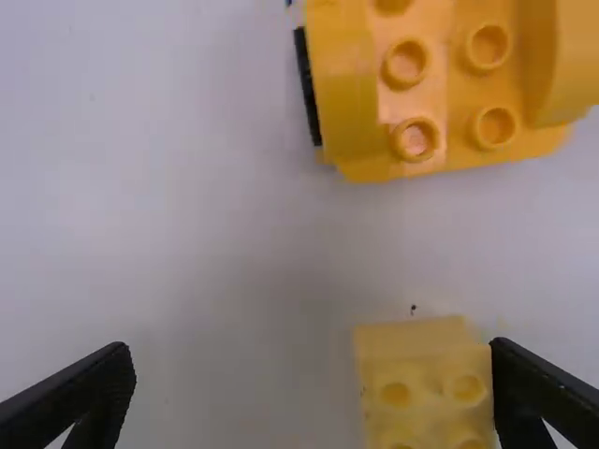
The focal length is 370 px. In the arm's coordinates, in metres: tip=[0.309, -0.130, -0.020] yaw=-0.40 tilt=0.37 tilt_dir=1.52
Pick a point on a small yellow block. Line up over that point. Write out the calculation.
Small yellow block: at (426, 359)
Spot straight below the gripper: (314, 341)
Gap right in the picture: about 0.029 m
Gap up in the picture: about 0.004 m
Picture right, in the arm's axes = (cos(yaw), sin(yaw)) = (cos(-0.40), sin(-0.40)) = (0.921, -0.389)
Picture up, in the arm's axes = (-sin(yaw), cos(yaw)) = (0.389, 0.921)
Move = gap right * picture right + gap up * picture up = 0.029 * (0.921, -0.389) + 0.004 * (0.389, 0.921) = (0.028, -0.008) m
Goal = tip + move = (0.309, -0.130) + (0.028, -0.008) = (0.337, -0.138) m
Distance to move = sqrt(0.028^2 + (-0.008)^2) = 0.029 m
Lined up already (within 0.02 m)? 0.029 >= 0.02, so no
